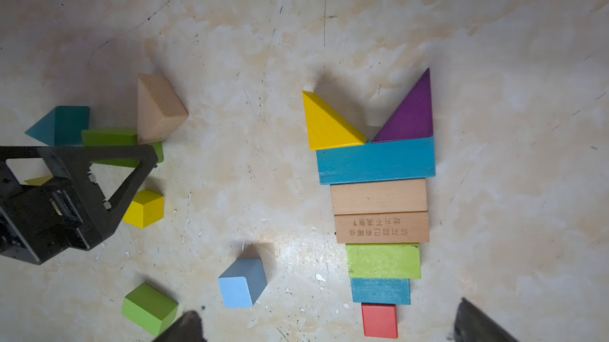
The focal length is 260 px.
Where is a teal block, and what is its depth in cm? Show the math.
Position in the image: (396, 159)
Endpoints: (318, 167), (434, 157)
Span in the image = sqrt((434 - 318)^2 + (167 - 157)^2) = 116 px
Actual span ≈ 8.9 cm
Distance from the camera = focal length * actual span / span in the image = 260 * 8.9 / 116 = 19.9 cm
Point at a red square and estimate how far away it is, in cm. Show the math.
Position in the image: (378, 314)
Endpoints: (363, 321), (396, 321)
Span in the image = 396 - 363 = 33 px
Actual span ≈ 2.9 cm
Distance from the camera = focal length * actual span / span in the image = 260 * 2.9 / 33 = 22.8 cm
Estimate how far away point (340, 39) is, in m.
0.205
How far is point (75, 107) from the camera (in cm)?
26.2
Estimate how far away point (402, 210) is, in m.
0.207
